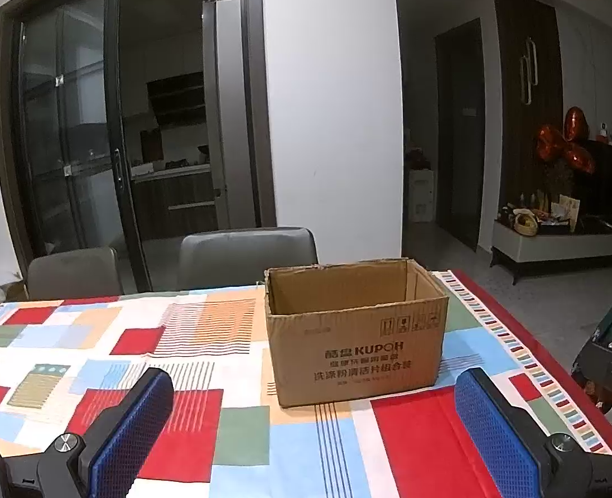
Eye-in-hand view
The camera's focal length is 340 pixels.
[INFO] est. distance the spot at (539, 151) to the open cardboard box near (356, 340): 2.63 metres
[INFO] the spot at (568, 181) depth estimate: 2.18 metres
[INFO] the spot at (361, 300) ↔ the spot at (547, 297) distance: 2.15 metres
[INFO] distance the spot at (568, 181) to the spot at (367, 346): 2.80 metres
[INFO] the open cardboard box near (356, 340) depth estimate: 0.41 metres
